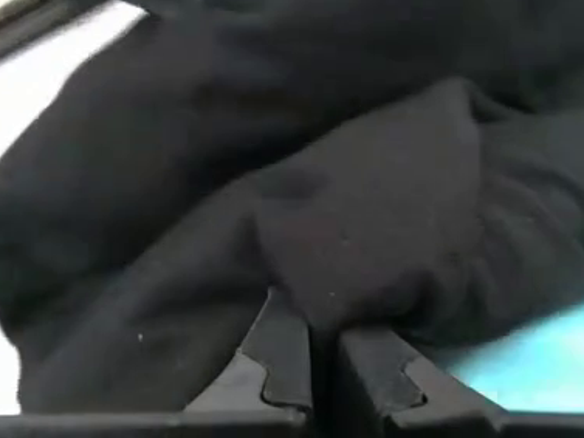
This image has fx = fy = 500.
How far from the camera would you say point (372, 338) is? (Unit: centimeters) 8.0 cm
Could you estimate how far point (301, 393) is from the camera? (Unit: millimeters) 63 mm
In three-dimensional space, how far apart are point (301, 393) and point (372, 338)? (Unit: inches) 0.8 in
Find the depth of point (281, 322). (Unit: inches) 3.3 in
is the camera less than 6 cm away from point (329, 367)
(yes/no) no
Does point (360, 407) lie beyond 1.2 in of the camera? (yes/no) yes
